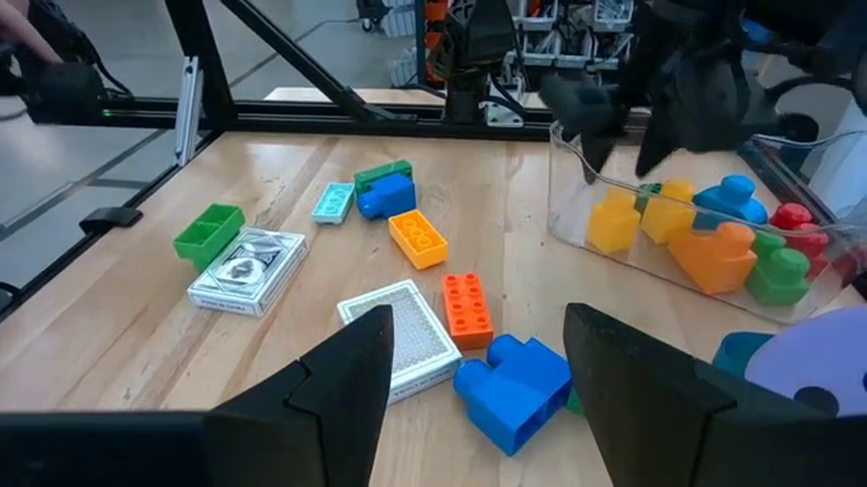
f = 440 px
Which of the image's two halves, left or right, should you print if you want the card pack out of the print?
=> right
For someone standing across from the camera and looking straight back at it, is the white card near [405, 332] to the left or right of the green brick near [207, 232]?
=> left
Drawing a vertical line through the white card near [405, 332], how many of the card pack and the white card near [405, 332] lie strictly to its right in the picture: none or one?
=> none
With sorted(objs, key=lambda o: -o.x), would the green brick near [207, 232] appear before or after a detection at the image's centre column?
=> after
